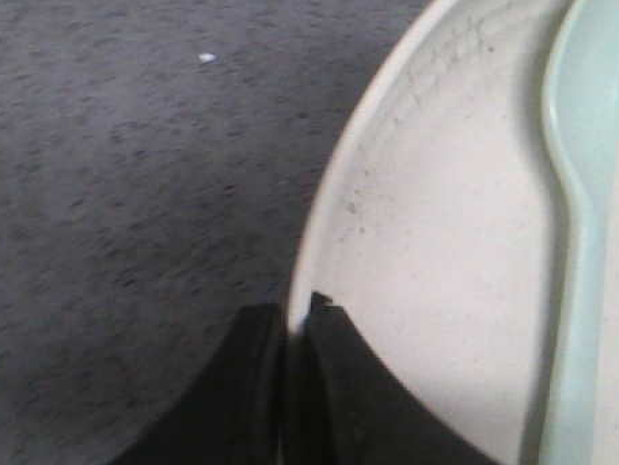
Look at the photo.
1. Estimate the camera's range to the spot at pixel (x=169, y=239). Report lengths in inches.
Depth: 10.2 in.
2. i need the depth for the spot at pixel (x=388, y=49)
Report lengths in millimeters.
It's 318 mm away.
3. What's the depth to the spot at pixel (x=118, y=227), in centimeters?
25.4 cm.
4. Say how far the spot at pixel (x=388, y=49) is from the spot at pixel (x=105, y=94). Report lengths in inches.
approx 5.4 in
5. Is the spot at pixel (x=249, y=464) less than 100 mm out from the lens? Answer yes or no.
Yes
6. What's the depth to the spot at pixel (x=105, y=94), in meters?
I'd estimate 0.264 m.
